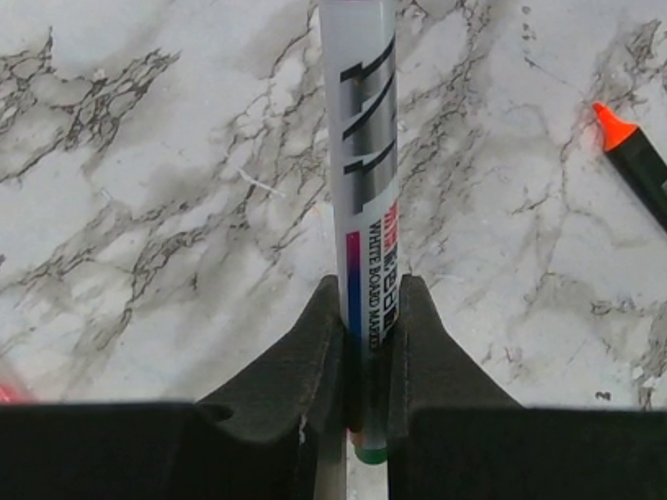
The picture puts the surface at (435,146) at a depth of 13.5 inches.
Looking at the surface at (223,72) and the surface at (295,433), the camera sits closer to the surface at (295,433).
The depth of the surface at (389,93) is 3.4 inches.
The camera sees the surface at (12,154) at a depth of 11.8 inches.
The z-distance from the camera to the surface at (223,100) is 12.7 inches.
